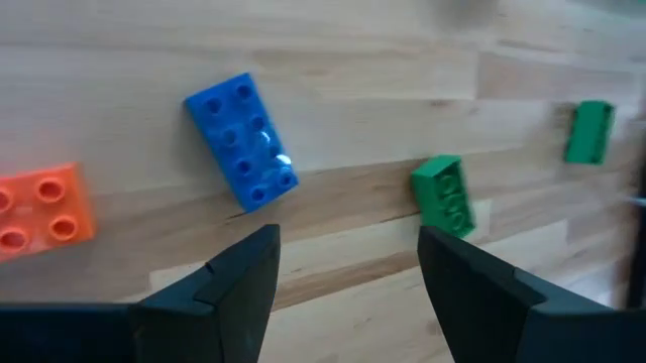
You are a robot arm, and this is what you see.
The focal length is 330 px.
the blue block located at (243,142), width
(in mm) 33
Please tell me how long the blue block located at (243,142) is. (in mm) 63
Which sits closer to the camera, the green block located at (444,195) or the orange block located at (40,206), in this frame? orange block
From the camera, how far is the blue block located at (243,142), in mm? 163
